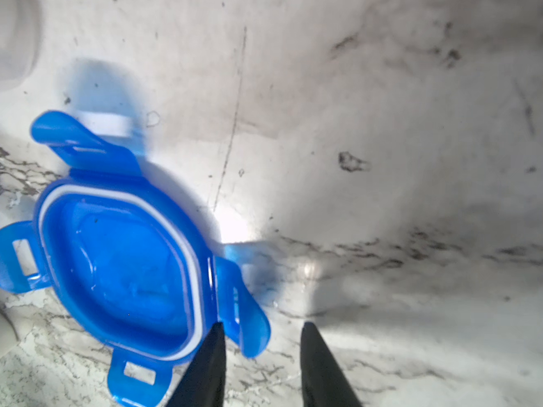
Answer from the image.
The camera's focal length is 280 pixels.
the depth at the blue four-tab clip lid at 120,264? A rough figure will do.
0.11 metres
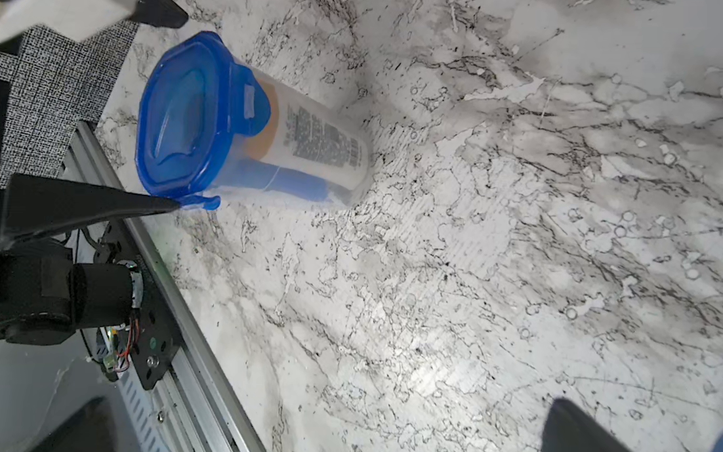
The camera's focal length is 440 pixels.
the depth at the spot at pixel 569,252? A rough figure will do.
0.25 metres
